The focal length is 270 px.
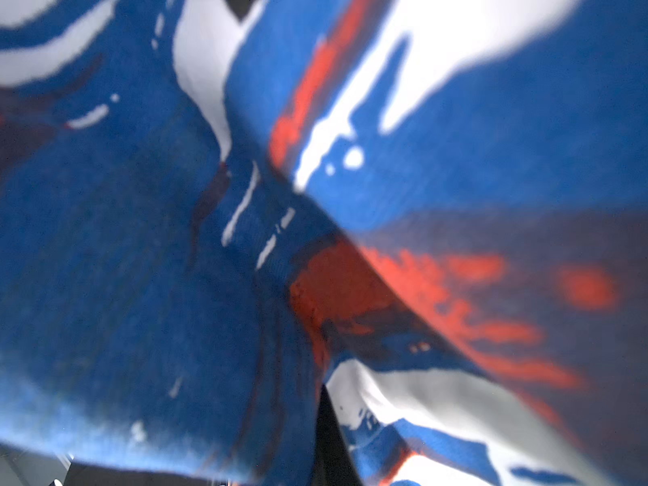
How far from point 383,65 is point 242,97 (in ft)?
0.083

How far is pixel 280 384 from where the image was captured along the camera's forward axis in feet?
0.204

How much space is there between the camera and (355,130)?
4.5cm

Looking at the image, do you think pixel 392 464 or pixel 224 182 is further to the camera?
pixel 392 464

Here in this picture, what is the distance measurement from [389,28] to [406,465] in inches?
4.83

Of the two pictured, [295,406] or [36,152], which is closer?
[36,152]

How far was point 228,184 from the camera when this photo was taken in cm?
6.2

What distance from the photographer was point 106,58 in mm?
48

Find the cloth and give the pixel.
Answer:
(125,252)

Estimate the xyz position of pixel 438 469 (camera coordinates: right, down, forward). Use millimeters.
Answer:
(36, 67, 90)

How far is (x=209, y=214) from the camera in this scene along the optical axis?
0.062 m

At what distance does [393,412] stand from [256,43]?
0.096 meters

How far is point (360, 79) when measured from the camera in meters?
0.042

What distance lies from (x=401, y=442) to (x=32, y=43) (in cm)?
14.0

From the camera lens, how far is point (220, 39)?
0.047 m

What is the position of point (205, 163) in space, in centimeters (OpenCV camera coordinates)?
(-2.7, -1.7, 5.8)

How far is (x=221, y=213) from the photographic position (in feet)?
0.208

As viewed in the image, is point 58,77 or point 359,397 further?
point 359,397
